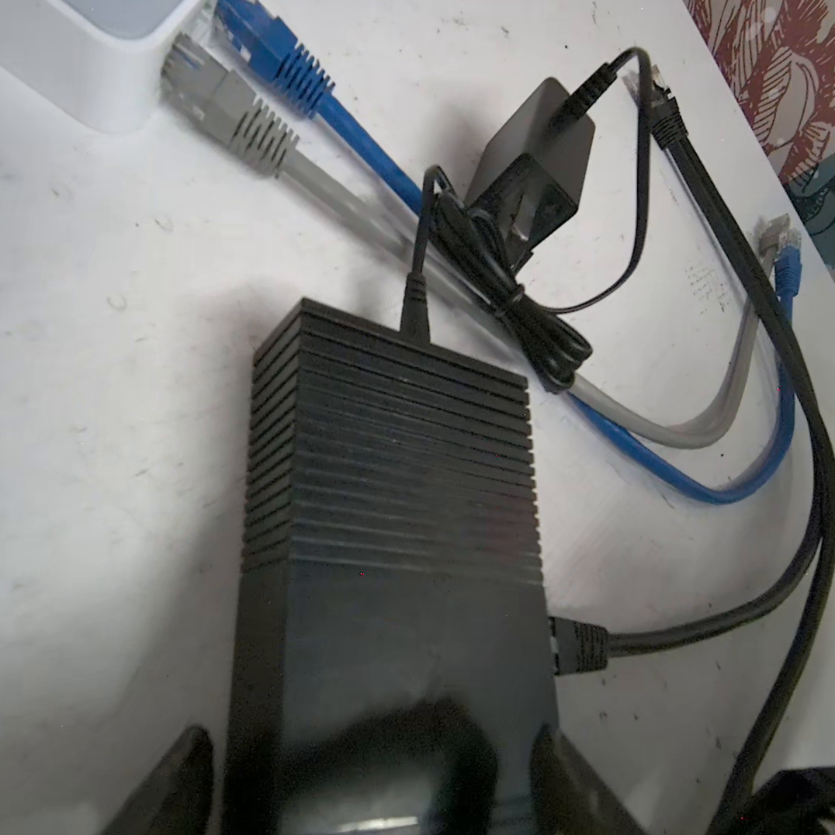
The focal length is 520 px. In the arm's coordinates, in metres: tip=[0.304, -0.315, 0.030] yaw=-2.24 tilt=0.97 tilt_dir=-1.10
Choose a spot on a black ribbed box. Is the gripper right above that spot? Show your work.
Black ribbed box: at (393, 696)
Where the gripper would land: (362, 753)
Gap right in the image ≈ 0.002 m
Gap up in the image ≈ 0.008 m
Image right, in the arm's axes = (cos(yaw), sin(yaw)) = (cos(-2.24), sin(-2.24)) = (-0.620, -0.784)
Image up, in the arm's axes = (-sin(yaw), cos(yaw)) = (0.784, -0.620)
Move = gap right × image right + gap up × image up = 0.002 × (-0.620, -0.784) + 0.008 × (0.784, -0.620) = (0.005, -0.007) m
Target = tip + move = (0.304, -0.315) + (0.005, -0.007) = (0.309, -0.322) m
Distance to move = √(0.005² + (-0.007)²) = 0.009 m
Lined up (within 0.02 m)? 0.009 < 0.02, so yes
